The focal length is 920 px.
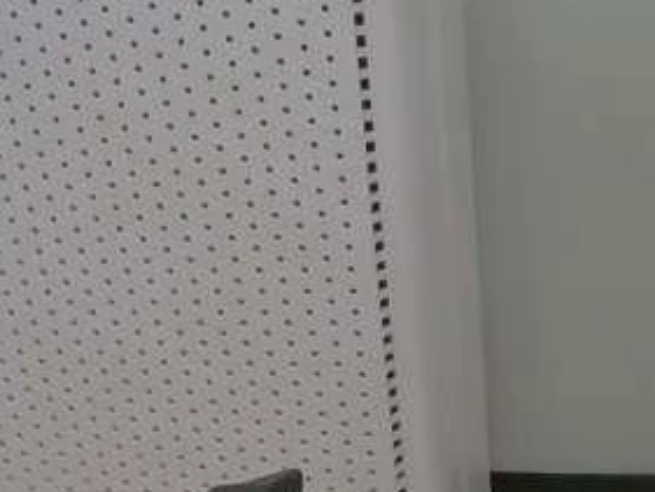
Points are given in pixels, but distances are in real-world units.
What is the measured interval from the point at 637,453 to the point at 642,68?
0.498 meters

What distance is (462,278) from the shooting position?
0.824 meters

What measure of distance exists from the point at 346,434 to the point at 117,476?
0.200m

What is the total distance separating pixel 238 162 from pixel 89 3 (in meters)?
0.144

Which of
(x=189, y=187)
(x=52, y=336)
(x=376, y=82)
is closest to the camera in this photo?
(x=376, y=82)

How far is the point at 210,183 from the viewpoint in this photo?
667 millimetres

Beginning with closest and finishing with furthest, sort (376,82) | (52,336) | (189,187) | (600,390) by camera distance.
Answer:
1. (376,82)
2. (189,187)
3. (52,336)
4. (600,390)

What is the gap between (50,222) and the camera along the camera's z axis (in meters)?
0.715

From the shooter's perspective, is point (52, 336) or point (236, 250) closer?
point (236, 250)

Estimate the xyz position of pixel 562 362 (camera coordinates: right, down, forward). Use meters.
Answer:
(0.302, 0.151, 1.152)

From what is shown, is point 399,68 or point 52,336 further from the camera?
point 52,336

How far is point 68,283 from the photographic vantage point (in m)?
0.726

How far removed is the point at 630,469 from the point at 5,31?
903mm

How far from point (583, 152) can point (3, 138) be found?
0.647 m

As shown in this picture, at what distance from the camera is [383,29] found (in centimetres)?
61.3

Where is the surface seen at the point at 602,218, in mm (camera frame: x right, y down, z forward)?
(333, -34, 1085)

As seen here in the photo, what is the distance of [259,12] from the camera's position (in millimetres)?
621

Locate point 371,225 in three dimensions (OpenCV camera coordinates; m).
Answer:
(0.032, -0.014, 0.643)

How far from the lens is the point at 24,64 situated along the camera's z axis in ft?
2.242

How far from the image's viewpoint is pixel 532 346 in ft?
3.797

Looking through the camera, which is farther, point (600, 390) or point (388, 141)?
point (600, 390)

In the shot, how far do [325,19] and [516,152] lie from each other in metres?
0.536

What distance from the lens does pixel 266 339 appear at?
0.689 m
